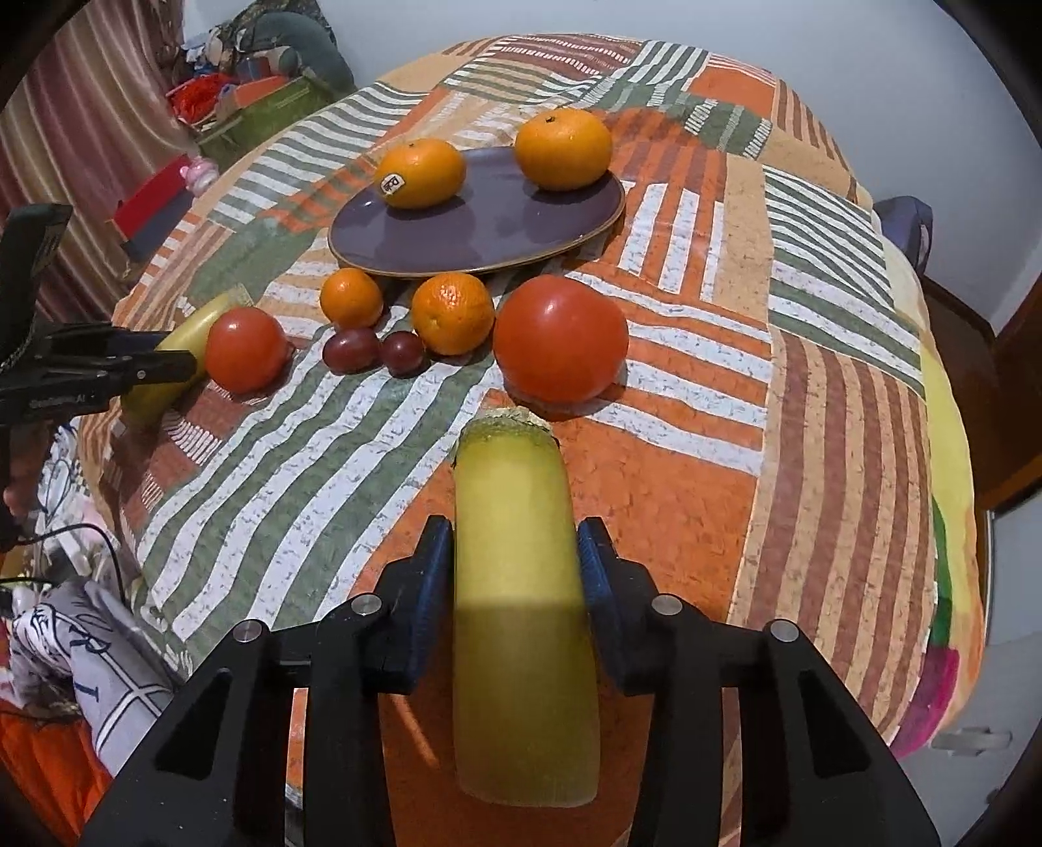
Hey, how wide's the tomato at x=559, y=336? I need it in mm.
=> 49 mm
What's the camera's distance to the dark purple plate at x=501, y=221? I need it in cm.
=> 23.0 cm
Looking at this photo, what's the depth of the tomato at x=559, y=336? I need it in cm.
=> 13.3 cm
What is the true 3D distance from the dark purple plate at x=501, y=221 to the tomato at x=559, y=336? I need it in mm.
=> 141 mm
